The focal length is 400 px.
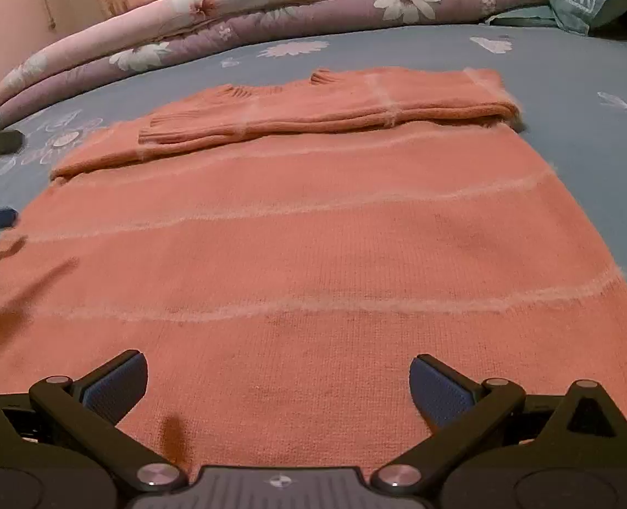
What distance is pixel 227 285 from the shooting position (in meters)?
0.210

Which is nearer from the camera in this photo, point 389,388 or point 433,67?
point 389,388

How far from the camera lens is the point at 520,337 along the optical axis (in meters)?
0.154

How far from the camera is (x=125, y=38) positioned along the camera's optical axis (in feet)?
3.027

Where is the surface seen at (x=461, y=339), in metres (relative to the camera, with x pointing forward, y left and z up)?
(0.160, -0.062, -0.035)

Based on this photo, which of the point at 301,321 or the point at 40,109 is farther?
the point at 40,109

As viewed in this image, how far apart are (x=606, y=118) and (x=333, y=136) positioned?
0.290 meters

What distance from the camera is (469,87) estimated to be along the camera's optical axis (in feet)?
1.205

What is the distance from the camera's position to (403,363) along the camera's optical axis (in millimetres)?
157

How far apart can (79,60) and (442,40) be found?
0.979 metres

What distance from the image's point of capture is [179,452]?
0.457 feet

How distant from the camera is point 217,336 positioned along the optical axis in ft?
0.603

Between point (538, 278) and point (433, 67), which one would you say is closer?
point (538, 278)

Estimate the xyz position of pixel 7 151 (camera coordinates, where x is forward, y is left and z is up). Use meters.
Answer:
(0.208, 0.198, 0.070)

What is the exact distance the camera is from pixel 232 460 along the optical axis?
0.442ft

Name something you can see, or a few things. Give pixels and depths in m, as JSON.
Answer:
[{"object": "rolled quilt", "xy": [271, 11], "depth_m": 0.880}, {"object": "big bed", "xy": [569, 66], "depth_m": 0.480}]

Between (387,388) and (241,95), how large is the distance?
1.486ft
